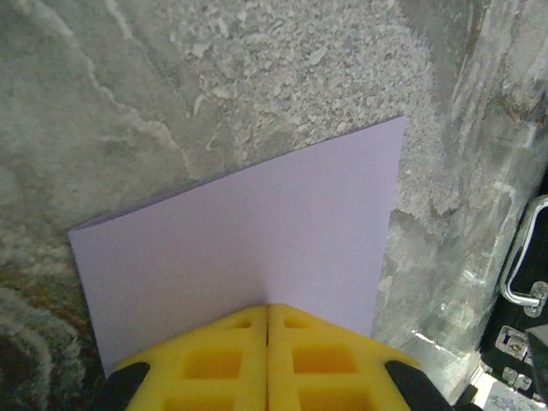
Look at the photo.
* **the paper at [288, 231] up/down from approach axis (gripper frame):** up: 24 mm
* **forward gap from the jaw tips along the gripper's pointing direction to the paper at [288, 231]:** 7 mm
